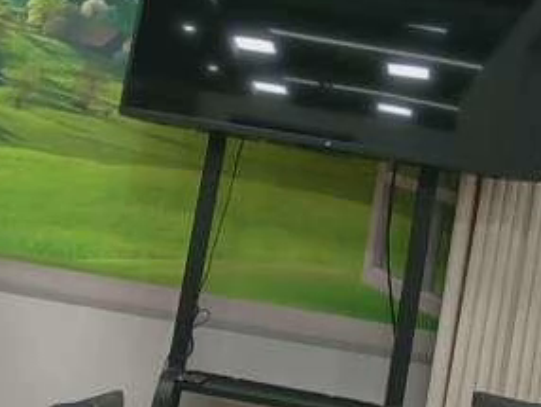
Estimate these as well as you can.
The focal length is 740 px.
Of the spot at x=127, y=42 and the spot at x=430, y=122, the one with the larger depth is the spot at x=127, y=42.
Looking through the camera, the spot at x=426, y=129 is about 1.66 m away.
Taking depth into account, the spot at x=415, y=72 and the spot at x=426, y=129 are 0.13 m apart.
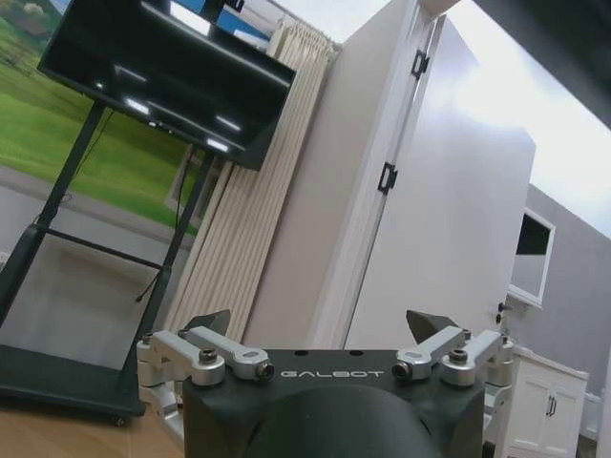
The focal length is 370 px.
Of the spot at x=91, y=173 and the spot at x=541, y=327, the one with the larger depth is the spot at x=541, y=327.
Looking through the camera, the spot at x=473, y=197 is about 1.83 m away.
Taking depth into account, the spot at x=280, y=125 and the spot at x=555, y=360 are 2.98 m apart.
